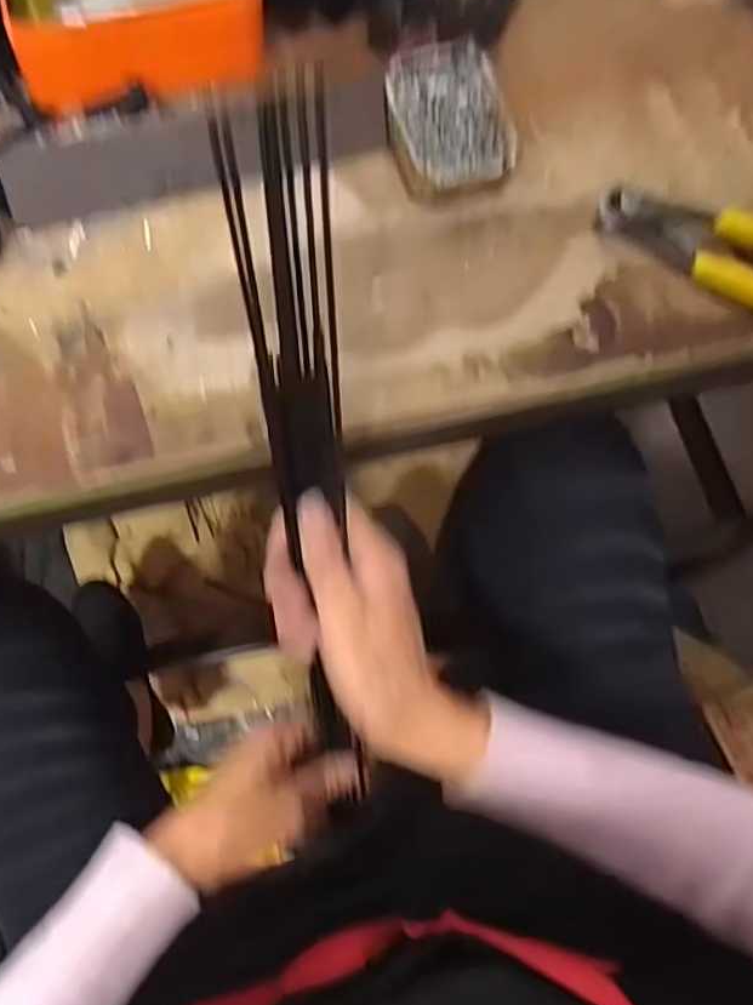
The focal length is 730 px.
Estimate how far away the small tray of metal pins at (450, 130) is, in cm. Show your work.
Edges: (447, 40), (447, 198)
Real size ≈ 9.0 cm
Size in pixels = 198 − 40 = 158 px
Distance = focal length × real size / size in pixels = 730 × 9.0 / 158 = 41.6 cm
